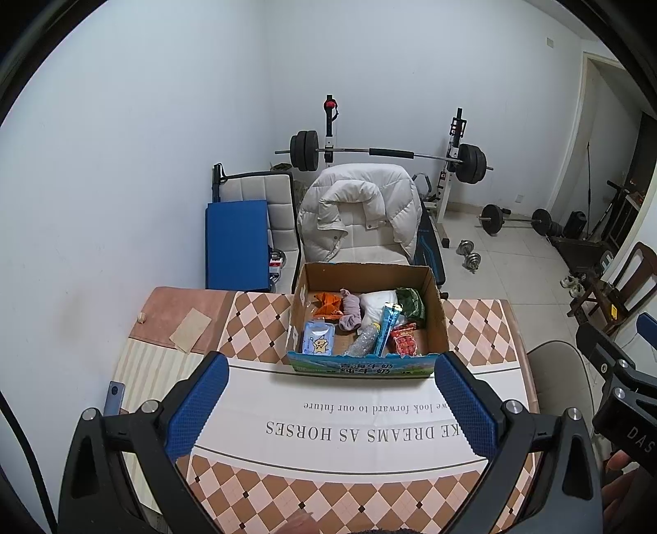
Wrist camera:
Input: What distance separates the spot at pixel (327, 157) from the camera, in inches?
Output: 67.7 in.
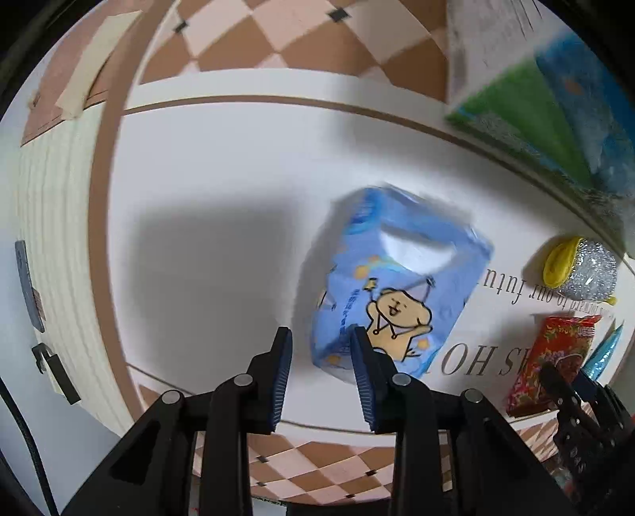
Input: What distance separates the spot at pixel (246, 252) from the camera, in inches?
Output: 5.5 in.
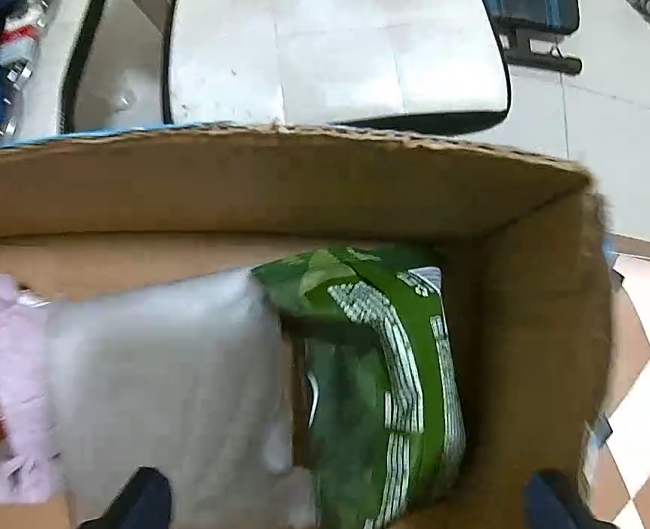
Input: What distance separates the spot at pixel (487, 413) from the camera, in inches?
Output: 5.9 in.
